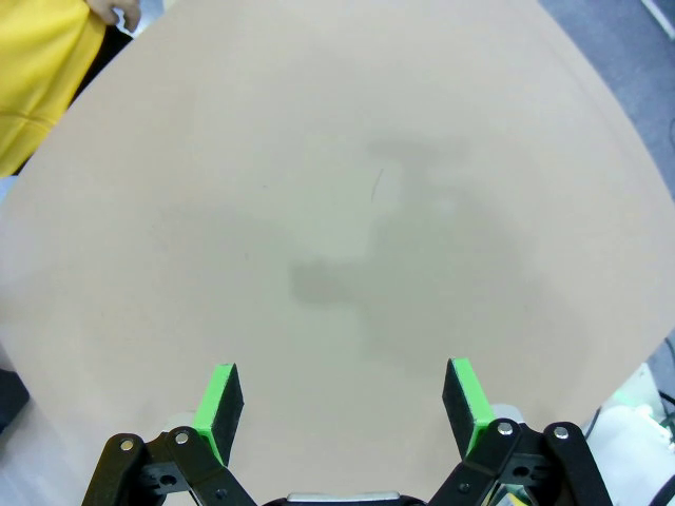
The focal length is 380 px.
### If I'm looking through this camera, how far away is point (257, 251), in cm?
31.4

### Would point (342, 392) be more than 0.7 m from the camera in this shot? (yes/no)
no

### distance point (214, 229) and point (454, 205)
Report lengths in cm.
20.1

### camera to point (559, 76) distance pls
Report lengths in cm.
28.6

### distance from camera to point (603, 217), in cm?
29.5

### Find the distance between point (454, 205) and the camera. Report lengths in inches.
11.9

